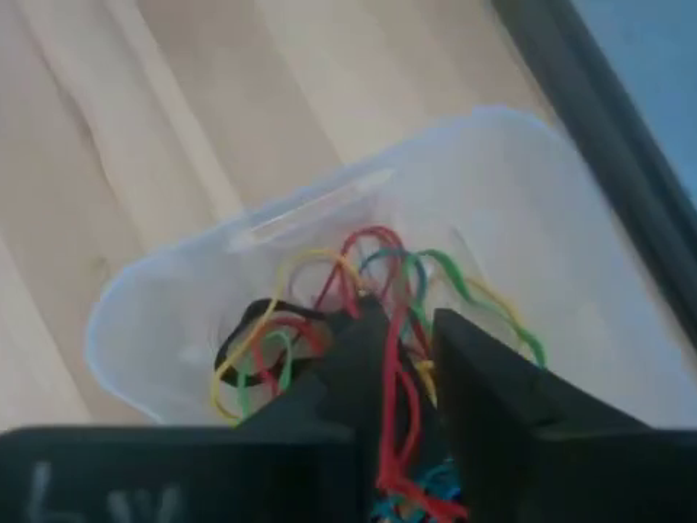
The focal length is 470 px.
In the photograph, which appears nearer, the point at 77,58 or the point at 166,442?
the point at 166,442

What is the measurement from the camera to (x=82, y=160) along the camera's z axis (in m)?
0.198

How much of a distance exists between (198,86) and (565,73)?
0.545 feet

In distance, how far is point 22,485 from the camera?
0.114 feet

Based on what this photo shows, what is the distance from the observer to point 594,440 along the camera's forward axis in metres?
0.048

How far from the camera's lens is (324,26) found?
8.35 inches

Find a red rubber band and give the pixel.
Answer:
(391, 392)

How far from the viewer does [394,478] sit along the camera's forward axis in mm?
145

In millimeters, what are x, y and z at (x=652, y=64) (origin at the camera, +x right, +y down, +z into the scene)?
(143, -92, 217)

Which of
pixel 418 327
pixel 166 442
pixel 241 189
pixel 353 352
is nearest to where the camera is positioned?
pixel 166 442

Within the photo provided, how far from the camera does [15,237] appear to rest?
193mm

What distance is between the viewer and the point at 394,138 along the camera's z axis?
0.209m

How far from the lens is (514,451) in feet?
0.207

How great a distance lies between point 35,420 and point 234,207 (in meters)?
0.115

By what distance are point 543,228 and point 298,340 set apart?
4.67 inches

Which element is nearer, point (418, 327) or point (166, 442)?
point (166, 442)

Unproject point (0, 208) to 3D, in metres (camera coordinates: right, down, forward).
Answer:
(-0.143, -0.022, 0.194)

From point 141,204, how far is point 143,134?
0.030 m
